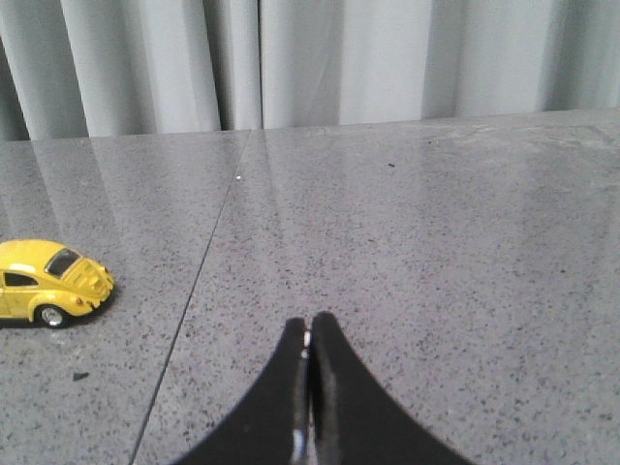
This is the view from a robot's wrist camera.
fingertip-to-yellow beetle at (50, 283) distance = 22 cm
